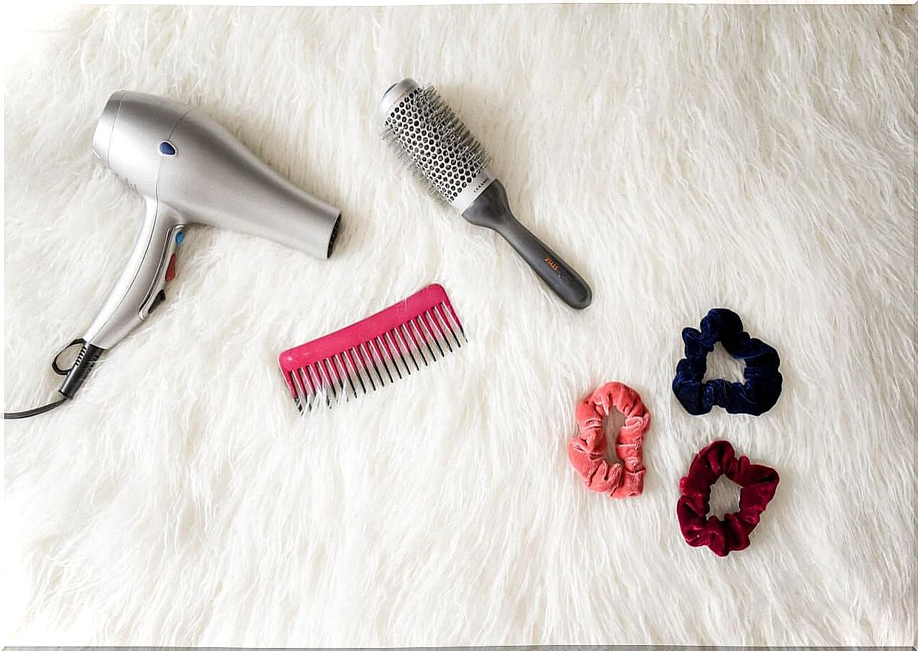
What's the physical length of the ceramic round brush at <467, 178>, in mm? 253 millimeters
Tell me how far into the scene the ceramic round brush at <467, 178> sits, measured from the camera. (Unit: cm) 68 centimeters
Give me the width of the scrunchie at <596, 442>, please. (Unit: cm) 7 centimeters
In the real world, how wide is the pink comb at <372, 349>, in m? 0.06 meters
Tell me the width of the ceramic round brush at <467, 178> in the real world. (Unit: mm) 48 millimeters
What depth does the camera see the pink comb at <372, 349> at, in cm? 70 centimeters
